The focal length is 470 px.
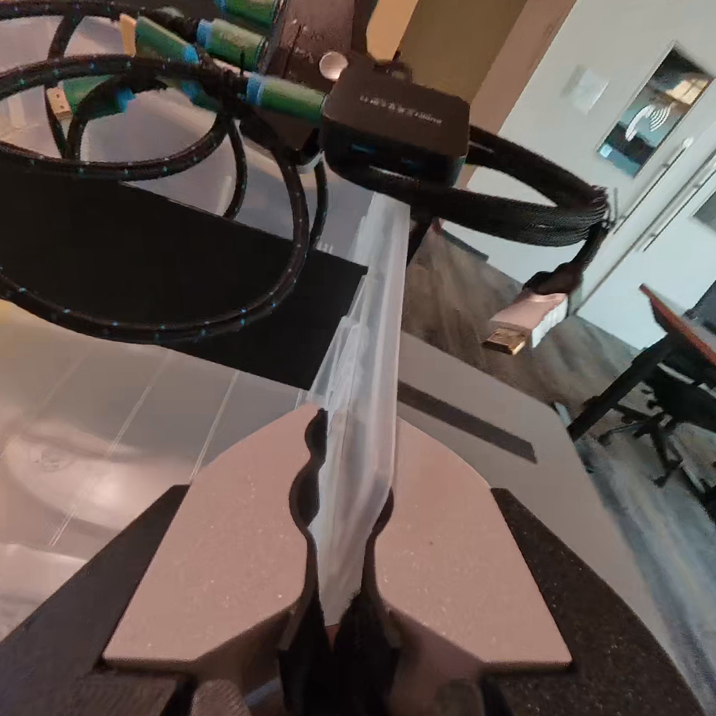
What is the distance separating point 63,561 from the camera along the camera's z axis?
0.342 ft

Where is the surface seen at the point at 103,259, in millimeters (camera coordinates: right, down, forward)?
(-100, -36, 193)

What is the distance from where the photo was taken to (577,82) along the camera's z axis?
4.212 m

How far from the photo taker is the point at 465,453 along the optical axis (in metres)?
0.533

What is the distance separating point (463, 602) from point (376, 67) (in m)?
0.240

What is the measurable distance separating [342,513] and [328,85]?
0.226m

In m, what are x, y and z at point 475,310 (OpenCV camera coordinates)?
(0.845, -0.286, 3.551)

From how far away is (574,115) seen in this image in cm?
431.7

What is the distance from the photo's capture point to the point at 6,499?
0.165m

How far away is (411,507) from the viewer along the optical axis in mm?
87

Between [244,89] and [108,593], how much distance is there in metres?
0.205

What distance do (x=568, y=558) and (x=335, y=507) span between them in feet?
0.185

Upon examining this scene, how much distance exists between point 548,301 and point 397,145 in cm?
8.5

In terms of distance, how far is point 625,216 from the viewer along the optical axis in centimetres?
461.4

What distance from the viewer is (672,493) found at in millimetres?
2643

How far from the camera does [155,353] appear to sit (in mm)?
302

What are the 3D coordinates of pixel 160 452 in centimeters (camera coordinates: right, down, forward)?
(-9.0, 4.5, 20.7)
